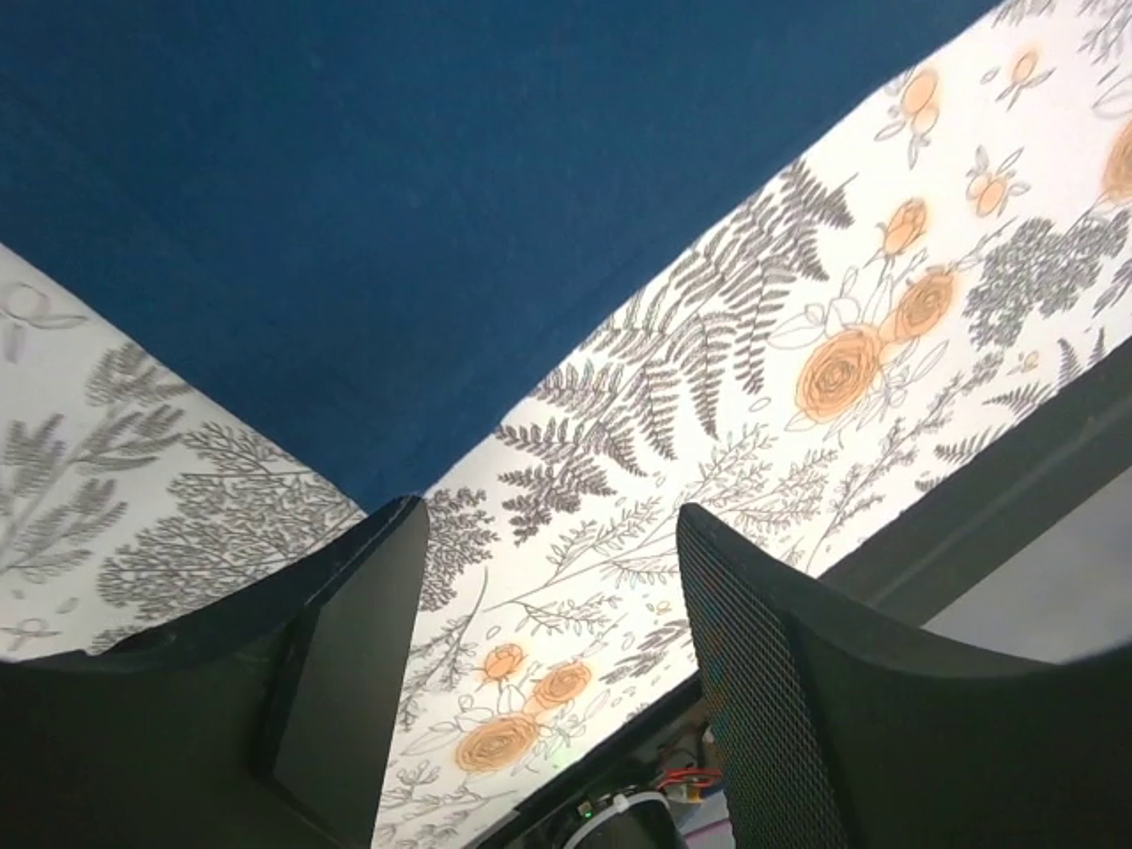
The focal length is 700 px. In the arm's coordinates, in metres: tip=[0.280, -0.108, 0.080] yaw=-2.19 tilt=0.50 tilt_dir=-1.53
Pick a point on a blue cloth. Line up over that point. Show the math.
Blue cloth: at (359, 213)
Going straight down, the gripper lands at: (459, 380)
Error right in the image ~ -0.021 m
Error up in the image ~ 0.050 m
Image right, in the arm's axes = (cos(yaw), sin(yaw)) = (cos(-2.19), sin(-2.19)) = (-0.580, -0.814)
Image up, in the arm's axes = (-sin(yaw), cos(yaw)) = (0.814, -0.580)
Move = error right * image right + error up * image up = -0.021 * (-0.580, -0.814) + 0.050 * (0.814, -0.580) = (0.053, -0.012) m
Target = tip + move = (0.280, -0.108) + (0.053, -0.012) = (0.333, -0.120) m
Distance to move = sqrt(0.053**2 + (-0.012)**2) = 0.054 m
Lined up before the move (within 0.02 m)? 0.054 >= 0.02, so no
